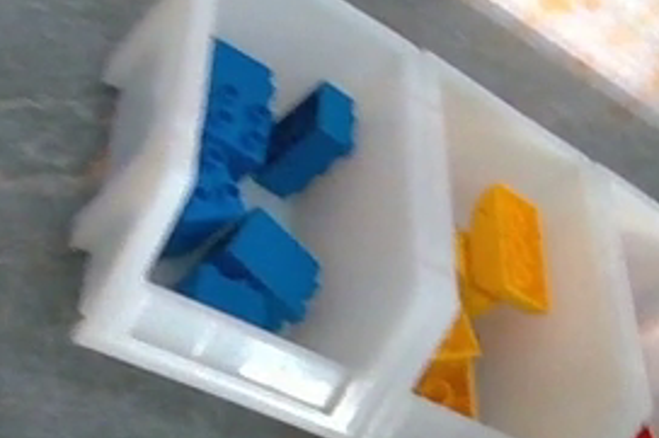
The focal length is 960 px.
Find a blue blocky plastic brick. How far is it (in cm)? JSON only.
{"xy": [316, 136], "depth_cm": 41.9}
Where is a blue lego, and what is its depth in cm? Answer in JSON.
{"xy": [209, 284], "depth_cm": 36.1}
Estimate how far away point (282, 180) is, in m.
0.445
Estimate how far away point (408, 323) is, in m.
0.358
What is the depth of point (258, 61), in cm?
43.5
